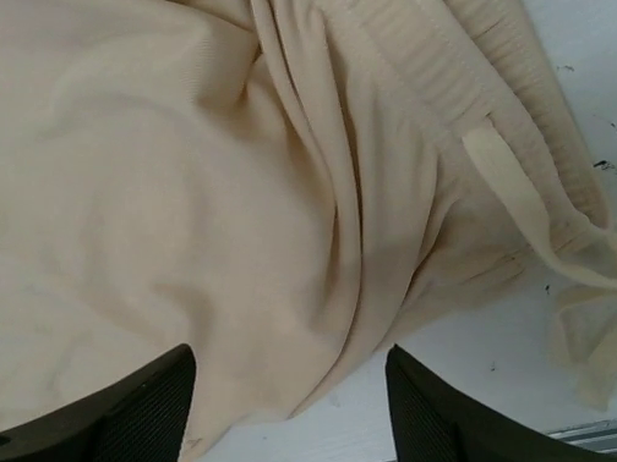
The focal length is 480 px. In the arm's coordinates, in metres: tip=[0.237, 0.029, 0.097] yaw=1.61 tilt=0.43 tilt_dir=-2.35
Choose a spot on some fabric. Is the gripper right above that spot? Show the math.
Fabric: at (252, 182)
Where the gripper would land: (347, 245)
Error right in the picture ~ -0.048 m
Error up in the picture ~ 0.021 m
Picture right, in the arm's axes = (cos(yaw), sin(yaw)) = (cos(1.61), sin(1.61)) = (-0.039, 0.999)
Picture up, in the arm's axes = (-sin(yaw), cos(yaw)) = (-0.999, -0.039)
Move = error right * picture right + error up * picture up = -0.048 * (-0.039, 0.999) + 0.021 * (-0.999, -0.039) = (-0.019, -0.049) m
Goal = tip + move = (0.237, 0.029) + (-0.019, -0.049) = (0.218, -0.020) m
Distance to move = sqrt((-0.019)**2 + (-0.049)**2) = 0.053 m
Lined up (within 0.02 m)? 0.053 >= 0.02, so no
